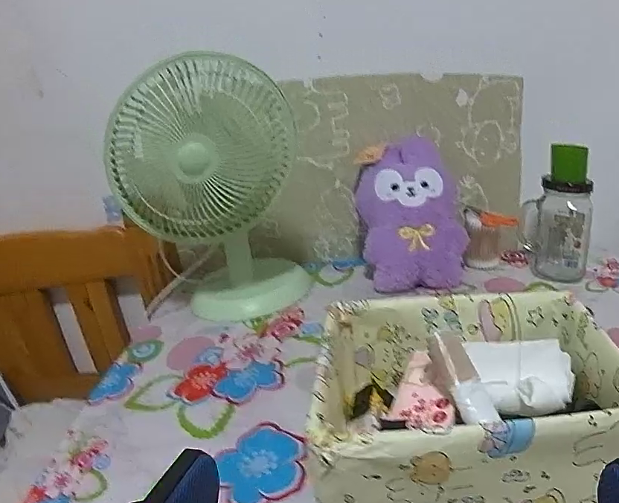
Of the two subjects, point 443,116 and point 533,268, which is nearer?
point 533,268

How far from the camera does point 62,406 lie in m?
0.574

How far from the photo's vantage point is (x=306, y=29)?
620 millimetres

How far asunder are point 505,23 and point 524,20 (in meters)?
0.032

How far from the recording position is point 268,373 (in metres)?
0.445

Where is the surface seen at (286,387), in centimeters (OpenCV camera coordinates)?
(-2.4, 12.6, 41.9)

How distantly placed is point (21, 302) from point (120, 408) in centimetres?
52.8

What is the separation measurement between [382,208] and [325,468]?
1.406 feet

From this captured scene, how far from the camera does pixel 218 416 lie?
0.391 m

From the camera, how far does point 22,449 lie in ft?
1.619

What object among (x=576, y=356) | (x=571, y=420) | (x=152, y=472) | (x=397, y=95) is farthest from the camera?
(x=397, y=95)

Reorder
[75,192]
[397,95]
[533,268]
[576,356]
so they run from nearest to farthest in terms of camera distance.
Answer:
[576,356] < [533,268] < [397,95] < [75,192]

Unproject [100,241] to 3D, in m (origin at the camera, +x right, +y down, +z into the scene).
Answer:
(-0.353, -0.028, 0.715)

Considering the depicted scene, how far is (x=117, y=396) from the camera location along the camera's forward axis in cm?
44.1

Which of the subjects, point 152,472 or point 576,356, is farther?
point 152,472

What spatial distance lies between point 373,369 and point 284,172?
0.249 metres

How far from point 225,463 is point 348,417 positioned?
0.382 ft

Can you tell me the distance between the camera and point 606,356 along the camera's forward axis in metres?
0.244

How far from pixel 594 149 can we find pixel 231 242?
575mm

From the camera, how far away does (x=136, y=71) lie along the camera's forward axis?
65.7 cm

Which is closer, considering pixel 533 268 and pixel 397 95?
pixel 533 268

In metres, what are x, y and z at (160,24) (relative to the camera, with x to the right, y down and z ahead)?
(-0.247, -0.357, 0.630)

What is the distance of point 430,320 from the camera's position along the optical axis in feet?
1.103
